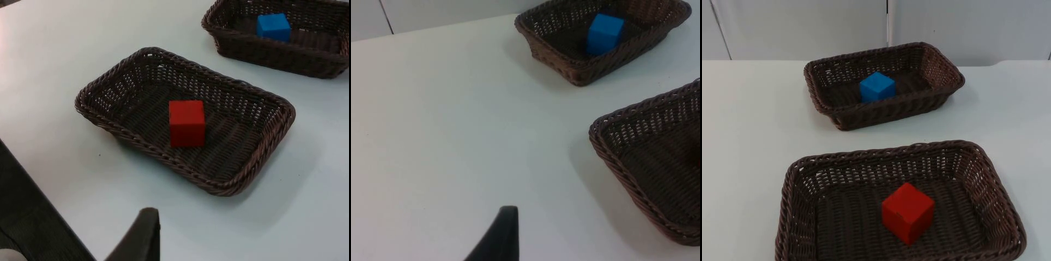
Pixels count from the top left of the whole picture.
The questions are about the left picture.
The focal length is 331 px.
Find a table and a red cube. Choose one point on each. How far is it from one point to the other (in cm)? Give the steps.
Table: pixel (81, 185), depth ≈ 47.2 cm
Red cube: pixel (186, 122), depth ≈ 46.1 cm
Gap across the image ≈ 17.2 cm
Depth gap = 47.2 − 46.1 = 1.1 cm
Total distance = √(gap across the image² + depth gap²) = √(17.2² + 1.1²) = 17.2 cm
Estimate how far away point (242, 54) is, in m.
0.64
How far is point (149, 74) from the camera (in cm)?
59.5
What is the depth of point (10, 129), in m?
0.55
